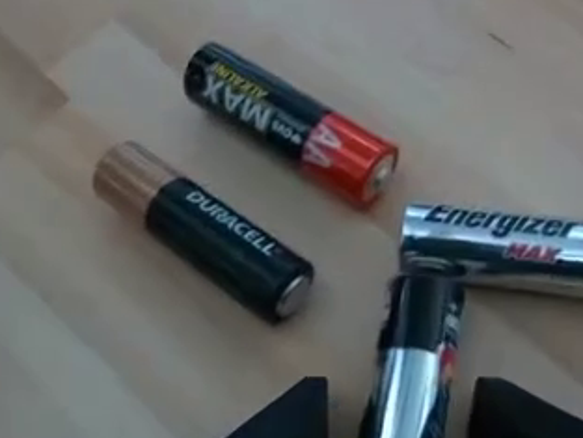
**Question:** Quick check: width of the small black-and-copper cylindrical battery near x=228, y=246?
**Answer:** 1.2 cm

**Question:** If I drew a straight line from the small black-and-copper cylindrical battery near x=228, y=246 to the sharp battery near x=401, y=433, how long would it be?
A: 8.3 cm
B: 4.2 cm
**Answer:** B

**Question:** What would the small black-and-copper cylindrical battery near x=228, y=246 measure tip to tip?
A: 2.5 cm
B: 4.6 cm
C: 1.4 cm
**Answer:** B

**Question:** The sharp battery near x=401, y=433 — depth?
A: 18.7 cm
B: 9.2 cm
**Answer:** B

